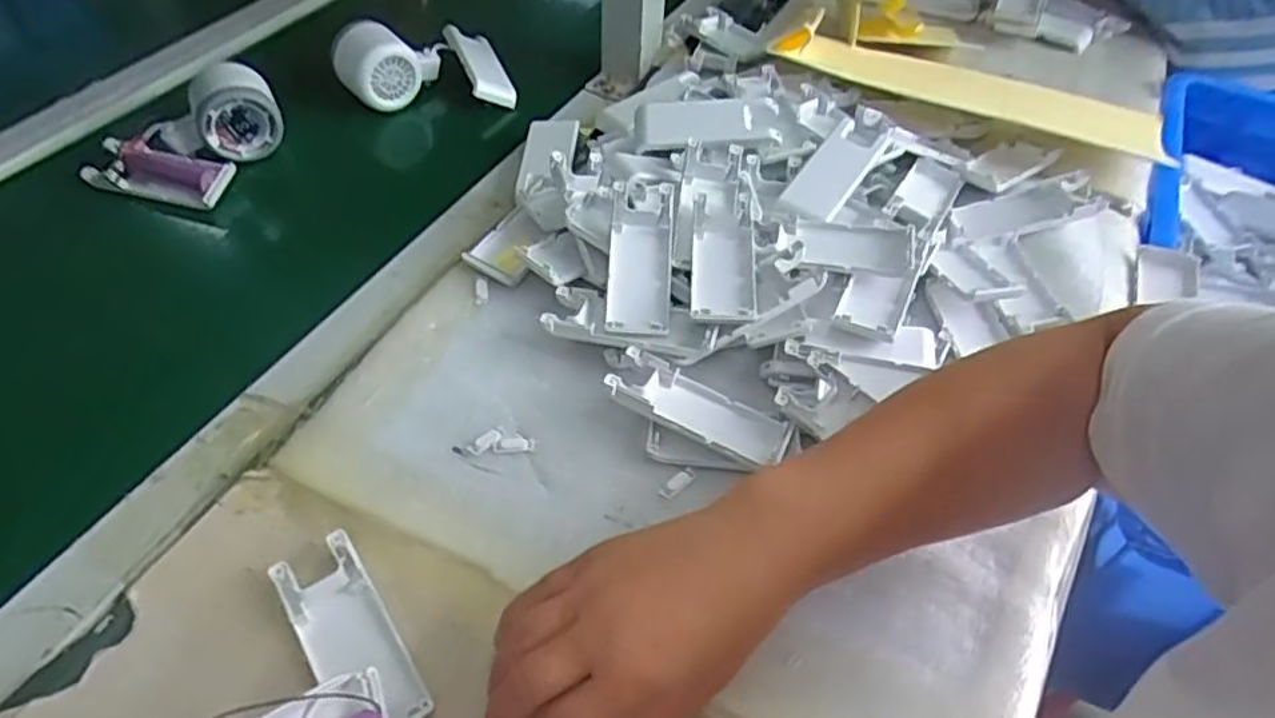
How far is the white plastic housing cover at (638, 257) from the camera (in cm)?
50.6
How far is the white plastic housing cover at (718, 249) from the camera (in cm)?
50.7
